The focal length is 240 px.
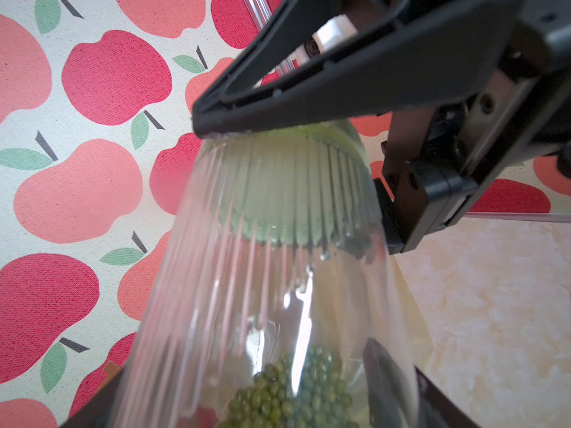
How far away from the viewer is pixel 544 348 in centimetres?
36.3

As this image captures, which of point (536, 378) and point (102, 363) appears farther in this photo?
point (102, 363)

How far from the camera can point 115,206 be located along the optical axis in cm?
41.4

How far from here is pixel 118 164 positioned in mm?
418

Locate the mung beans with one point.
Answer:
(286, 392)

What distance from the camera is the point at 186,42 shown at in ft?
1.625

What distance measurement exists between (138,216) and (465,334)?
60.1 centimetres

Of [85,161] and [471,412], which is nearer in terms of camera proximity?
[471,412]

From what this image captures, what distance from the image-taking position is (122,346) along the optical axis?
41.4 centimetres

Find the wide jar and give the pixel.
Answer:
(263, 289)

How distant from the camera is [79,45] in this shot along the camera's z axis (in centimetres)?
37.9

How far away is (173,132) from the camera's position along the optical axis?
48.3 centimetres

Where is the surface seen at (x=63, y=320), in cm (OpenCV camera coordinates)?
(-35.5, 16.0, 35.9)

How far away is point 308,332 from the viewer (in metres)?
0.064

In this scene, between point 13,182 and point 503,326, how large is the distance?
77.5 centimetres

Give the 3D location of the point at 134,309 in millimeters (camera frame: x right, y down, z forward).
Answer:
(-282, 166, 428)

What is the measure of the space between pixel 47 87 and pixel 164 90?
0.604 ft

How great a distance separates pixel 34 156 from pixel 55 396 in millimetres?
354
